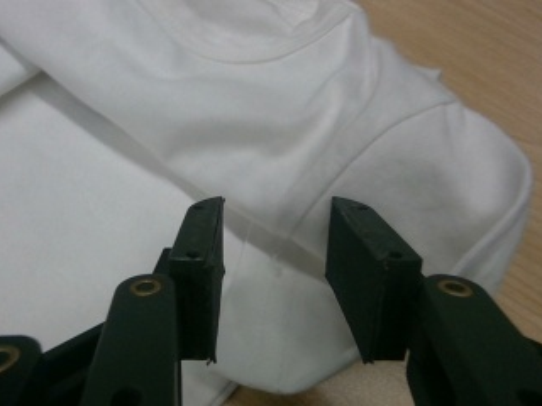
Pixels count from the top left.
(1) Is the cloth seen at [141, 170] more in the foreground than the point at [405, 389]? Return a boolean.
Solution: False
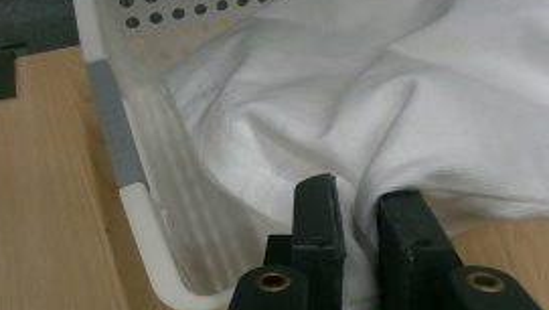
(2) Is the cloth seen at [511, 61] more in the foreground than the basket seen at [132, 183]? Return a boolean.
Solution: True
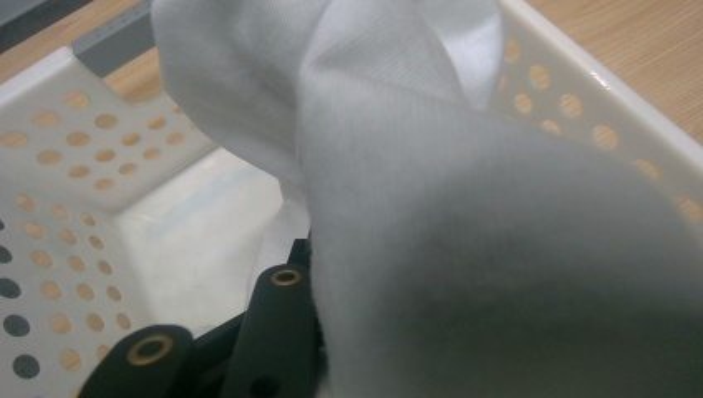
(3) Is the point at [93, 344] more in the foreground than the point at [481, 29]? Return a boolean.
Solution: False
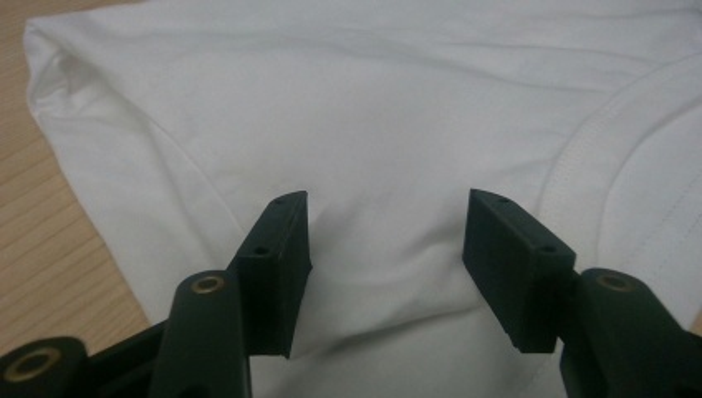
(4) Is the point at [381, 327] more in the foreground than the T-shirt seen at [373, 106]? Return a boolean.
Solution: True
